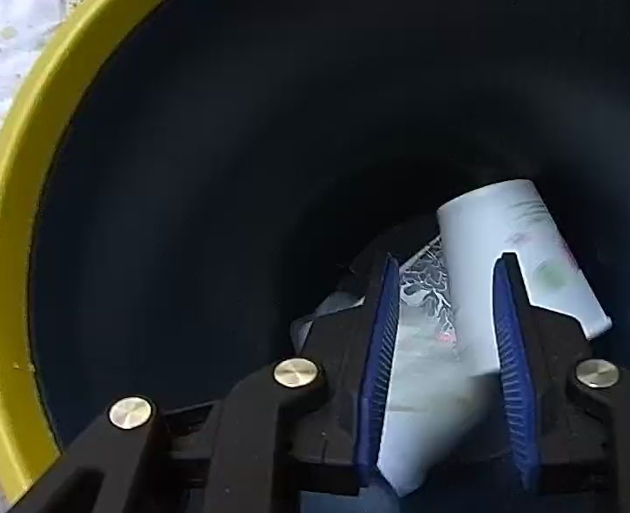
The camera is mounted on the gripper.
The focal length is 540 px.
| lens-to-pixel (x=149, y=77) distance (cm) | 16.3 |
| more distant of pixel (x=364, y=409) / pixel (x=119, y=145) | pixel (x=119, y=145) |
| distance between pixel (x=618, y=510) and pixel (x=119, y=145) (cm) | 16.3 |
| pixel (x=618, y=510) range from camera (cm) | 5.1 |
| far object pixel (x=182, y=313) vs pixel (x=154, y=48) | pixel (x=182, y=313) |
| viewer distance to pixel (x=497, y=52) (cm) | 16.7 |
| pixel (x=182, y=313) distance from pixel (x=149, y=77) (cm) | 8.1 |
